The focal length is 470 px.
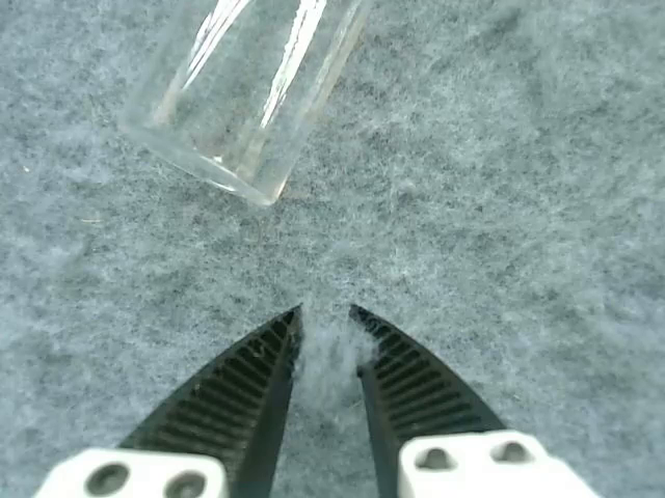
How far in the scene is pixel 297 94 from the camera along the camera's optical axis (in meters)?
0.14

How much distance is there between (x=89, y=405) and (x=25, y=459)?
0.03 metres

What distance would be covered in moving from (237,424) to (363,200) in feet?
0.24

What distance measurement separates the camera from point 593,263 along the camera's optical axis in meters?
0.13

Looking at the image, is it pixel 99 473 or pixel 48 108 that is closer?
pixel 99 473

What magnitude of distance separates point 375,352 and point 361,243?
0.04m

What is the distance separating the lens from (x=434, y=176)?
0.14 meters

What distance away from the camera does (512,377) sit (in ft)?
0.43

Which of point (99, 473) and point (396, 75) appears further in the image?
point (396, 75)

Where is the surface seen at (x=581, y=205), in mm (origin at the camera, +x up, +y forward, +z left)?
(12, 133, -70)

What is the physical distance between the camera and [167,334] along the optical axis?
0.445 ft

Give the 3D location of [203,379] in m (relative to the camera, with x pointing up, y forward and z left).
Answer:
(-0.027, 0.098, 0.027)

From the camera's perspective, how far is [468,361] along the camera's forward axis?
13.1 centimetres

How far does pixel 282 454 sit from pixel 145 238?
2.88 inches

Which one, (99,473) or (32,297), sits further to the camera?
(32,297)

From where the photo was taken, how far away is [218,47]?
5.55 inches

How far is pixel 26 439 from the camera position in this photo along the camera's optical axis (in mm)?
135

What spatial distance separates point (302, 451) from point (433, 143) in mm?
95

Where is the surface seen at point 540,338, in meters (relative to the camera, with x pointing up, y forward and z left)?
(-0.025, 0.130, -0.058)

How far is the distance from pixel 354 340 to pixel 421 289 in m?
0.02

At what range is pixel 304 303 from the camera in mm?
134
